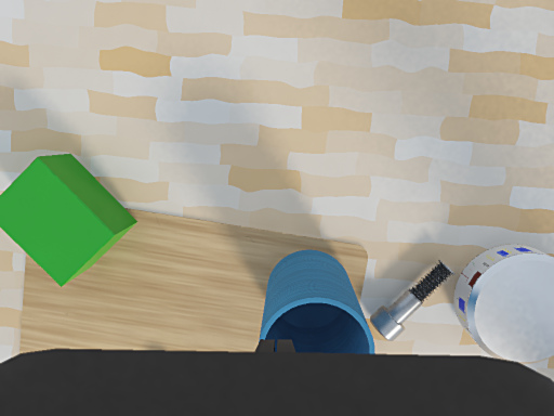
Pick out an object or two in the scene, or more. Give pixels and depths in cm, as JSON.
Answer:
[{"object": "block", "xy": [62, 216], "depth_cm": 30.9}, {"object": "can", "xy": [509, 302], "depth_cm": 32.6}, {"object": "mug", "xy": [314, 320], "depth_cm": 36.3}, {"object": "bolt", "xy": [408, 303], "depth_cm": 34.4}]

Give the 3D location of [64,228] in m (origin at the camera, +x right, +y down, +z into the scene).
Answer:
(-0.145, 0.014, 0.311)

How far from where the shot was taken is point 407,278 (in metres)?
0.361

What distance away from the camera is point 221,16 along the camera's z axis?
0.333 meters

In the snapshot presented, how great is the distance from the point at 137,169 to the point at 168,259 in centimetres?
7.5

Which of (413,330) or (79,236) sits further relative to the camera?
(413,330)

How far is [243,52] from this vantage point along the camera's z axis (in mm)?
337

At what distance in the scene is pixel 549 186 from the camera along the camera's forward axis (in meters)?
0.346

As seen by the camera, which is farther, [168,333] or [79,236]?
[168,333]

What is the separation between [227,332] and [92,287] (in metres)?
0.115

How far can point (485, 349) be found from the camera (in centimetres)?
33.4

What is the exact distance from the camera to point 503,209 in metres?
0.350

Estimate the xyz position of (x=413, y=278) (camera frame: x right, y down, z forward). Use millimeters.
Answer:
(109, 56, 361)

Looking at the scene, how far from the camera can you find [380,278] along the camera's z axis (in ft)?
1.187

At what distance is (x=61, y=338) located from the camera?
376 mm

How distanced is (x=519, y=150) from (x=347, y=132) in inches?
5.13

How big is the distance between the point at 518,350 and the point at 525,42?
22.4 cm
